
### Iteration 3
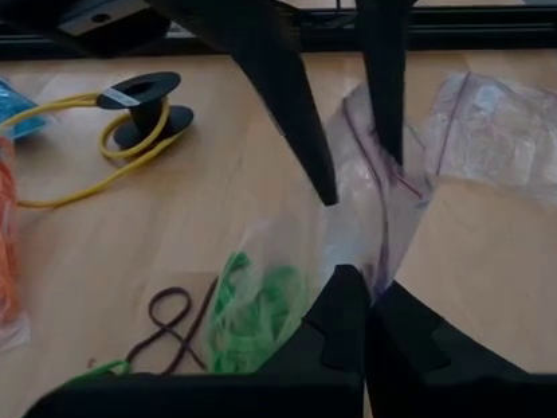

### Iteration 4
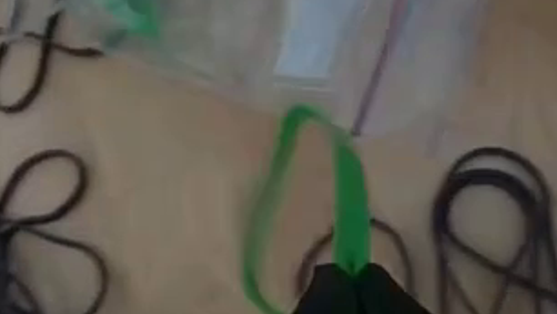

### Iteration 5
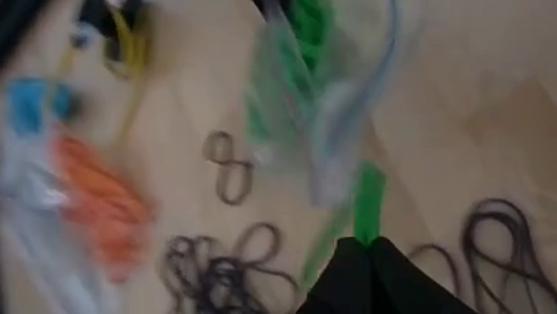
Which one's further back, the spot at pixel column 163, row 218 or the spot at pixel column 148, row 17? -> The spot at pixel column 148, row 17, it's more distant.
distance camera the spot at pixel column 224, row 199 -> 32.8 cm or so.
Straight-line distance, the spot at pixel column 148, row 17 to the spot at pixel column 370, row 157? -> About 26.8 cm.
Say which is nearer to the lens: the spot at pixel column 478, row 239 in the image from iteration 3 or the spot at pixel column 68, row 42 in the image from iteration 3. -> The spot at pixel column 68, row 42 in the image from iteration 3 sits closer.
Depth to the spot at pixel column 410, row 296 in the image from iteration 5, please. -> Depth: 7.1 cm.
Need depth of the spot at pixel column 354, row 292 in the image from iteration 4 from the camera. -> 9.1 cm.
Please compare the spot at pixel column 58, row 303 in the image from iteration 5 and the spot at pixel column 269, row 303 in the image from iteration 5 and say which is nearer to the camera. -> Looks like the spot at pixel column 269, row 303 in the image from iteration 5.
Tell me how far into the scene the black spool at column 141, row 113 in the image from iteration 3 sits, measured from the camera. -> That's 35.5 cm.
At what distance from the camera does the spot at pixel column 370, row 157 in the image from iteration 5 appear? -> I'd estimate 25.8 cm.
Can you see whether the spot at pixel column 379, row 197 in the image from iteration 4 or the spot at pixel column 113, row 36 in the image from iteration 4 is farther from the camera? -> The farther one is the spot at pixel column 113, row 36 in the image from iteration 4.
